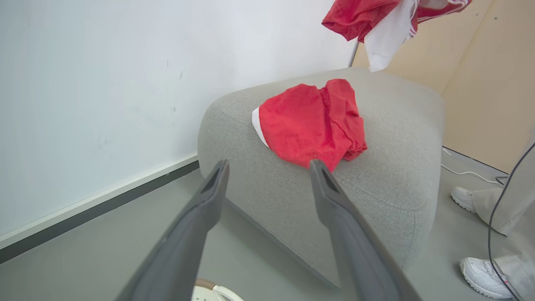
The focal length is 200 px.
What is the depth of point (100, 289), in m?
0.410
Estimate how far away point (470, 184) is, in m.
1.040
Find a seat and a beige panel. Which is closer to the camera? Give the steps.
Seat: pixel (376, 184), depth ≈ 34.6 cm
Beige panel: pixel (489, 83), depth ≈ 110.3 cm
Depths: 34.6 < 110.3
Closer to the camera: seat
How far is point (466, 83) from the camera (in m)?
1.167
